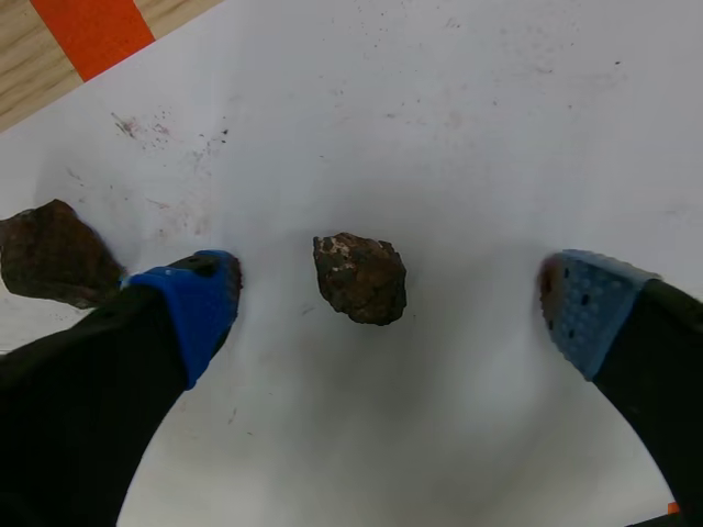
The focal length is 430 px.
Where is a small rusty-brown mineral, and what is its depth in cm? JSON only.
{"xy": [361, 277], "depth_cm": 9.8}
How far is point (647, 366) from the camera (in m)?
0.081
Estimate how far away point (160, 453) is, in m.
0.148
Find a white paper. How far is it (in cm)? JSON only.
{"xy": [461, 132], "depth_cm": 10.3}
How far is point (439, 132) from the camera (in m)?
0.103
